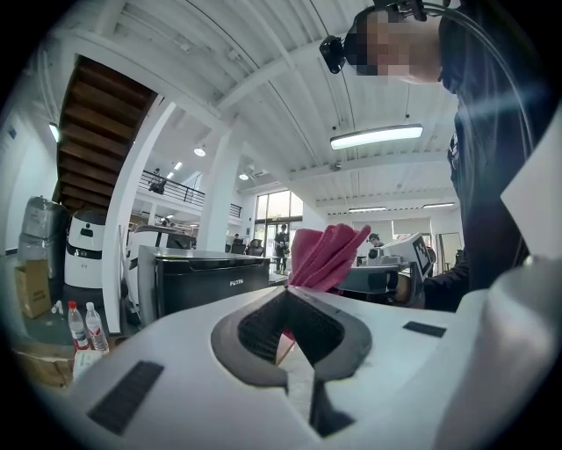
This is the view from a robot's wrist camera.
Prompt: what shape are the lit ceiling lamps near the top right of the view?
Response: They're long, narrow strips.

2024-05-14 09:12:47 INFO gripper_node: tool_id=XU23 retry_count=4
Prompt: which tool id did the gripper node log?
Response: The gripper node logged tool id XU23.

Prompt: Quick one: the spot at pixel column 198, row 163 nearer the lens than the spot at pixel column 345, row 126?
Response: No

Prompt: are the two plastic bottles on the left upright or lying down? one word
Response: Upright

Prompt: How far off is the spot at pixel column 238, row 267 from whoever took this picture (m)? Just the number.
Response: 0.39

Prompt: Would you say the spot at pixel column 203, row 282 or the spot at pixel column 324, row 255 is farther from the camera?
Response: spot at pixel column 203, row 282

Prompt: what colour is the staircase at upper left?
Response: Dark brown

